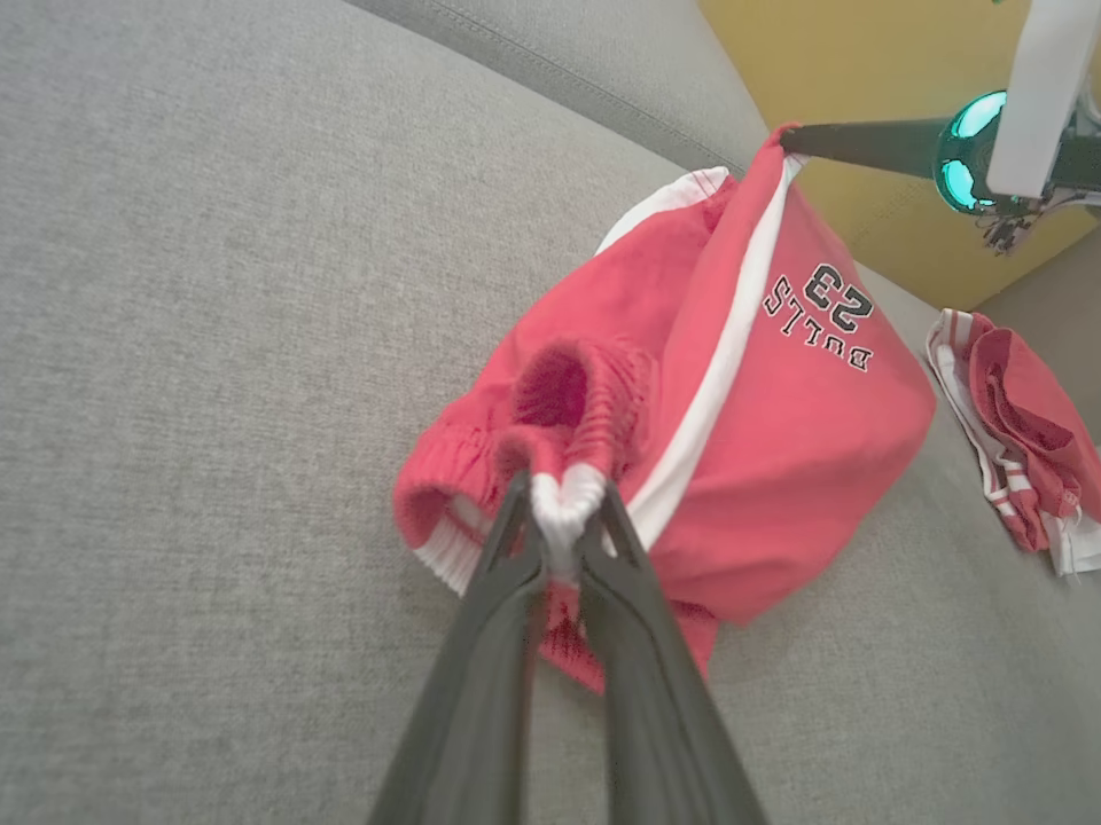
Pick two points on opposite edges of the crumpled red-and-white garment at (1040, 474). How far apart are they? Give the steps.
Actual size ≈ 20.3 cm
Edges: (960, 310), (1088, 571)
Size in pixels = √((1088 - 960)² + (571 - 310)²) = 291 px
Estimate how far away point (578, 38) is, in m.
0.492
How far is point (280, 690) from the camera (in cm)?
11.4
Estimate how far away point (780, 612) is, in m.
0.197
